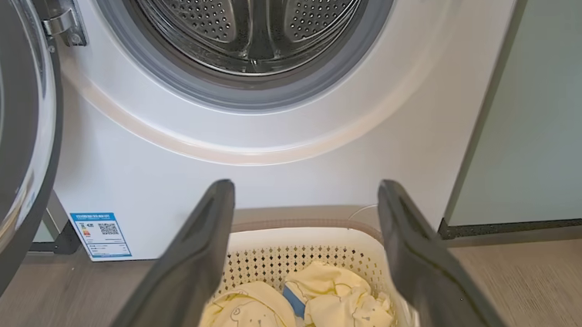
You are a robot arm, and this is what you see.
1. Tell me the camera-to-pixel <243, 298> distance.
About 55.2 cm from the camera.
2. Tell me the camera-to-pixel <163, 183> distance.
About 55.6 cm from the camera.
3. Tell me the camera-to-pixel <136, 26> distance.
About 42.3 cm from the camera.
